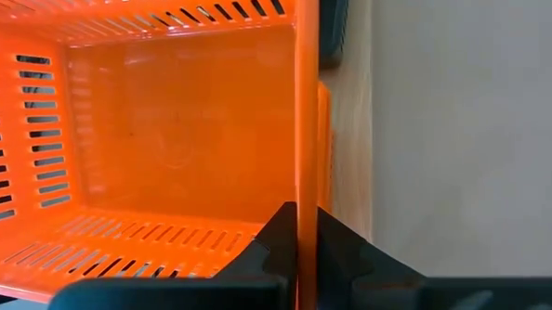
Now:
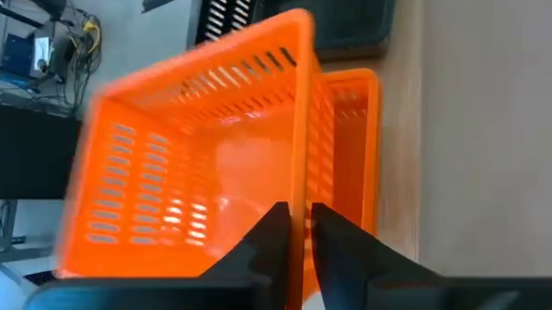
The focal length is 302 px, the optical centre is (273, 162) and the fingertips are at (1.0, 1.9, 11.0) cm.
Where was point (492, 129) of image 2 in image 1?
[437, 132]
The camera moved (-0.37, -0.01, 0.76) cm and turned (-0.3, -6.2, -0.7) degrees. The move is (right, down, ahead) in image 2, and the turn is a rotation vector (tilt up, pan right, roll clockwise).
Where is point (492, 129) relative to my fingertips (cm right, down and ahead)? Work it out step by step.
Same point in image 1: (437, 132)
Lens distortion: small
Without the rotation = (437, 132) rotated by (0.3, 6.2, 0.7) degrees = (483, 131)
Parallax in x = 483 - 492 = -9 px, too small to triangulate
Depth ≈ 21.1 cm
Right of the camera ≈ 15.6 cm
Down from the camera ≈ -2.3 cm
Offset = (right, down, depth) - fingertips = (15.6, -2.3, 21.1) - (1.0, 1.9, 11.0) = (14.6, -4.2, 10.1) cm
Between the fingers? no
